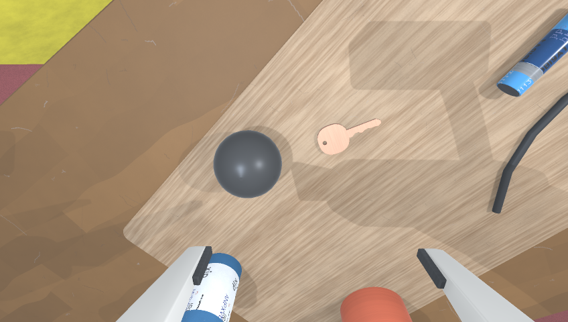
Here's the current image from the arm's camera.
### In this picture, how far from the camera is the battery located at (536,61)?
175 millimeters

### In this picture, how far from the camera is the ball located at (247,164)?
175 millimeters

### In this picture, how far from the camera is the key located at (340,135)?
216 millimeters

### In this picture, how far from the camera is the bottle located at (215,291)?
233 millimeters

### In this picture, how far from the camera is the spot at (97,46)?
202 millimeters

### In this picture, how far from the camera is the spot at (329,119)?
214 millimeters

